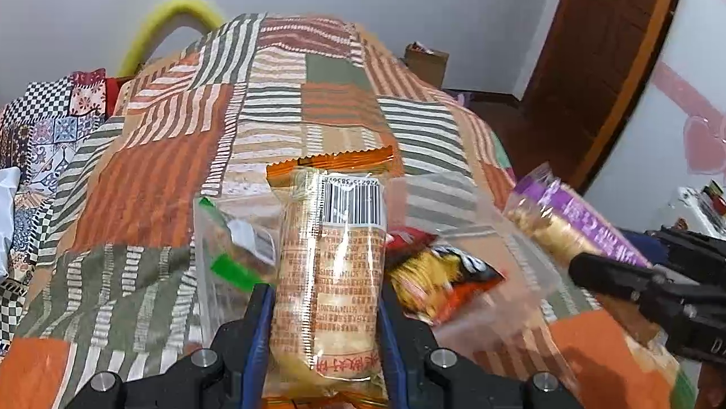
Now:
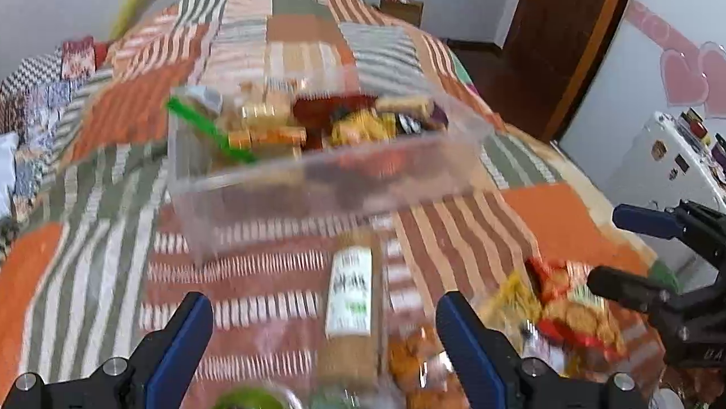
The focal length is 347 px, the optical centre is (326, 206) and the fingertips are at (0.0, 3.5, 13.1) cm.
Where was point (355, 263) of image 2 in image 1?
out of view
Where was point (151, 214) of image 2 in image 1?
[174, 353]
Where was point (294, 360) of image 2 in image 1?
out of view
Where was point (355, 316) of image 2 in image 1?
out of view
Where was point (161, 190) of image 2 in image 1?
[184, 322]
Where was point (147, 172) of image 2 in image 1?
[164, 288]
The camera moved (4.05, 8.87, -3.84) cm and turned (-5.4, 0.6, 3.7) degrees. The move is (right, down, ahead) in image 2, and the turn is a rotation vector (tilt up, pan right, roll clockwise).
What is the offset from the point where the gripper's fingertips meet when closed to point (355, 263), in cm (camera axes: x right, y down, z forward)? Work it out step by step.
Same point in image 1: out of view, so can't triangulate
Depth by eye: about 21.0 cm
Right of the camera = (x - centre x) * depth / focal length = (355 - 326) * 21.0 / 347 = 1.8 cm
Down from the camera = (y - centre y) * depth / focal length = (263 - 206) * 21.0 / 347 = 3.4 cm
Offset = (right, down, depth) - fingertips = (1.8, 3.4, 21.0) - (0.0, 3.5, 13.1) = (1.8, -0.1, 7.9) cm
If I closed now, would that point be between the fingertips? no
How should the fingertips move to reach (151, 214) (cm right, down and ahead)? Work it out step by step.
Same point in image 1: (174, 353)
Lens distortion: too large to triangulate
Depth by eye: about 27.0 cm
Right of the camera: about -15.0 cm
Down from the camera: about 0.7 cm
Offset = (right, down, depth) - fingertips = (-15.0, 0.7, 27.0) - (0.0, 3.5, 13.1) = (-15.0, -2.8, 13.9) cm
If I closed now, would that point be between the fingertips? no
